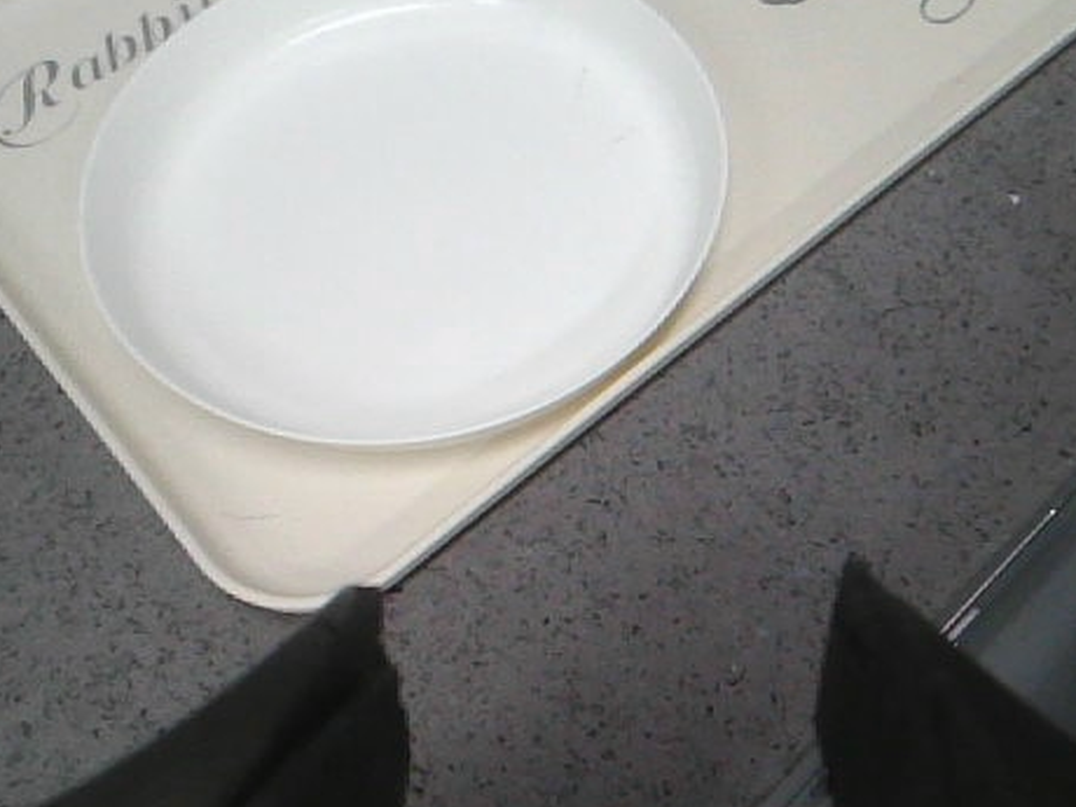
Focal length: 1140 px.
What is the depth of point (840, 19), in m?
0.380
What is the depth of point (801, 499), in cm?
29.8
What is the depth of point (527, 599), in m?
0.287
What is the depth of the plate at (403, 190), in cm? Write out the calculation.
True size ≈ 18.3 cm
Opposite edges: (83, 192), (723, 192)
Size in pixels = 723 - 83 = 640 px
Distance from the camera = focal length · true size / size in pixels = 1140 · 18.3 / 640 = 32.6 cm
